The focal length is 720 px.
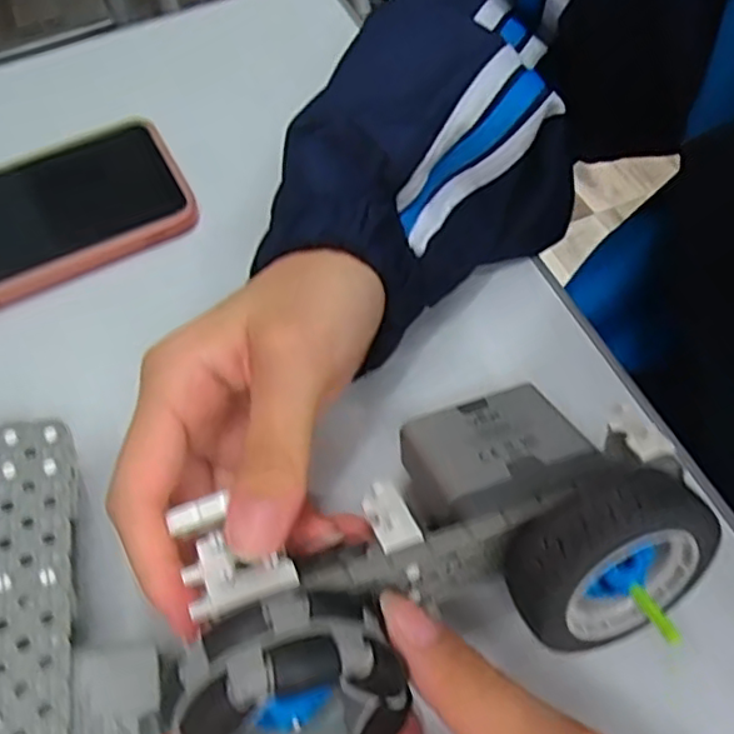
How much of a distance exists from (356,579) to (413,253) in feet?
0.387

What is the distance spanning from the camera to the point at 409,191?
0.819 ft

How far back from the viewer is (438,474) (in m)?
0.232

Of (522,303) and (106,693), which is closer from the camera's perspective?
(106,693)

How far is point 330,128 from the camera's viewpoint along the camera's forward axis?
0.860ft

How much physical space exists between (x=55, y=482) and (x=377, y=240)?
13.4 cm

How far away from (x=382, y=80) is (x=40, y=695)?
24.2 cm

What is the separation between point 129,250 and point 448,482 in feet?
0.633

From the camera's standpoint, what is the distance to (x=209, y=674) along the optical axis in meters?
0.167

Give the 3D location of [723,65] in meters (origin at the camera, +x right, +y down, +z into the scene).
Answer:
(0.138, -0.117, 0.285)

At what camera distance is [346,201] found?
9.56 inches

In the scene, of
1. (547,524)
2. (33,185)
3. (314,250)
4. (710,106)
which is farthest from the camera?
(33,185)

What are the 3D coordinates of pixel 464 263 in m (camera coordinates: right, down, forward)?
(0.038, -0.041, 0.288)

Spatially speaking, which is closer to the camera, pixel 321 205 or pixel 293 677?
pixel 293 677

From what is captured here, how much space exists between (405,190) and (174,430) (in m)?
0.112

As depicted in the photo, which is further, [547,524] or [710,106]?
[710,106]

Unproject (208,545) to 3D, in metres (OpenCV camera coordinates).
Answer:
(-0.046, 0.052, 0.208)

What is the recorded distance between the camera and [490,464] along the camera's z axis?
0.233m

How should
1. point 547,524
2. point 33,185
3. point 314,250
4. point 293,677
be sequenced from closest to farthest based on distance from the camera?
point 293,677 < point 547,524 < point 314,250 < point 33,185

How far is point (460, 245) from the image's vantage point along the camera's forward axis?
0.280 metres

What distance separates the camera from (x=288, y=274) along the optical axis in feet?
0.767

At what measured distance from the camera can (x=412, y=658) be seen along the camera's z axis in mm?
184

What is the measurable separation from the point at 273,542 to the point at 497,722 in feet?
0.239
